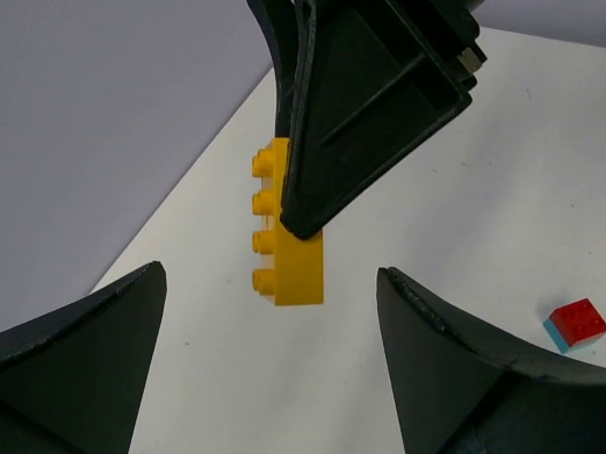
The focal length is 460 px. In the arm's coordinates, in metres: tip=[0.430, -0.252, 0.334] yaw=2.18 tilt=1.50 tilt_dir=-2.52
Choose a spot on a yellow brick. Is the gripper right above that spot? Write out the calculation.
Yellow brick: pixel (295, 258)
Where the gripper would land: (283, 305)
Error right in the picture ≈ 0.006 m
Error up in the picture ≈ 0.015 m
Picture right, in the arm's axes = (cos(yaw), sin(yaw)) = (cos(2.18), sin(2.18)) = (-0.572, 0.820)
Picture up, in the arm's axes = (-sin(yaw), cos(yaw)) = (-0.820, -0.572)
Move = error right · picture right + error up · picture up = 0.006 · (-0.572, 0.820) + 0.015 · (-0.820, -0.572) = (-0.016, -0.004) m
Goal = tip + move = (0.430, -0.252) + (-0.016, -0.004) = (0.414, -0.256) m
Length of the move = √((-0.016)² + (-0.004)²) = 0.016 m
Lined up (within 0.02 m)? 0.016 < 0.02, so yes
